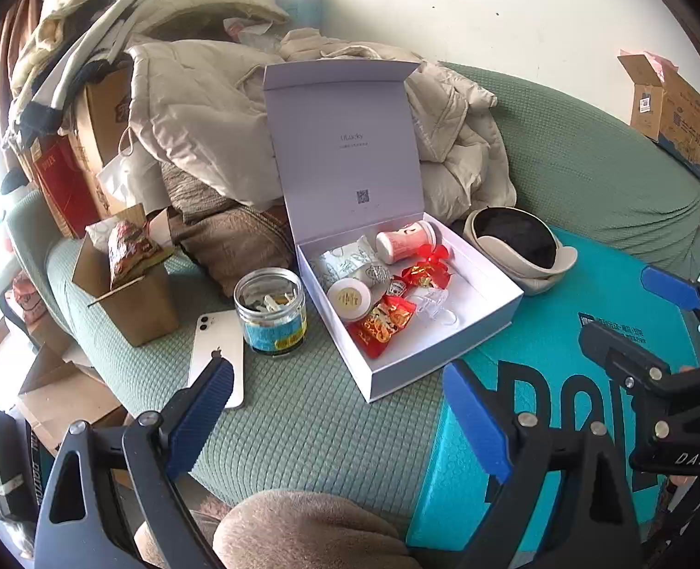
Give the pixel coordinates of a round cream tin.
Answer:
[349,298]

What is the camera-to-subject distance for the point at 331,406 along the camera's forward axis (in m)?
0.275

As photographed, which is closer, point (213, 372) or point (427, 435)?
point (213, 372)

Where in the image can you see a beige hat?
(519, 254)

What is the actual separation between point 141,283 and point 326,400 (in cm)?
25.1

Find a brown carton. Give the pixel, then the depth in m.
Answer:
(127, 295), 0.259 m

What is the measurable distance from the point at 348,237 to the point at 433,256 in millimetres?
130

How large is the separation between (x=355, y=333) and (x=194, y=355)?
0.202m

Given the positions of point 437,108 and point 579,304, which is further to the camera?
point 437,108

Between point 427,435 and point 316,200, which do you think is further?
point 316,200

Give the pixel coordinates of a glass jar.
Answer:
(270, 311)

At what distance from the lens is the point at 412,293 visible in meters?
0.388

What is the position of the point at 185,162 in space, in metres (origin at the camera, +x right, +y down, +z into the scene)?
(-0.196, -0.146, 0.276)

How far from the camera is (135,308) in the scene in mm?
277

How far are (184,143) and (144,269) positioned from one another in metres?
0.151

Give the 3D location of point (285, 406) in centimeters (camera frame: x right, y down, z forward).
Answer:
(-6.6, 12.8, 27.3)

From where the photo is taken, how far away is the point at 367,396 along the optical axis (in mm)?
273

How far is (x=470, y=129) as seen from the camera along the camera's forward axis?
486mm

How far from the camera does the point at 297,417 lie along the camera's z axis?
0.263 meters

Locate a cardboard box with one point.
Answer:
(676, 115)

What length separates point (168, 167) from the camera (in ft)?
1.164

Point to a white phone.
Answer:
(217, 351)

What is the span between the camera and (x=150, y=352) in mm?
307
